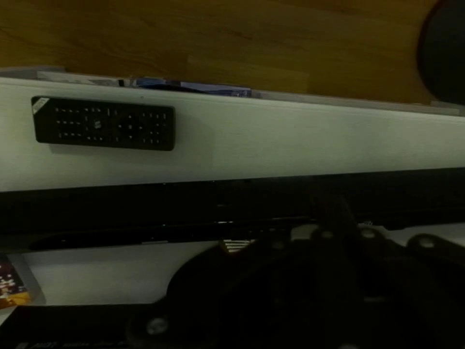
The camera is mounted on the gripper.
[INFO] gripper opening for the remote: 5.5 centimeters
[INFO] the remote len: 16.5 centimeters
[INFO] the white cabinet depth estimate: 47.3 centimeters
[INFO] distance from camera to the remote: 43.7 centimeters
